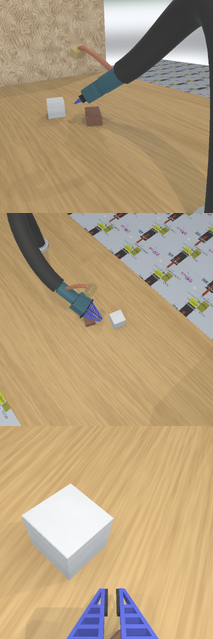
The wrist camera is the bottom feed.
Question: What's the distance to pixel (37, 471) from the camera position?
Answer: 24.4 cm

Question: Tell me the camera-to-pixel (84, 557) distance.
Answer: 17.1 cm

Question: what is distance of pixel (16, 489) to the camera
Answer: 22.6 cm

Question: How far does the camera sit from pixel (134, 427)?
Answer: 32.0 cm

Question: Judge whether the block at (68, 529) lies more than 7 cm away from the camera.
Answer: yes

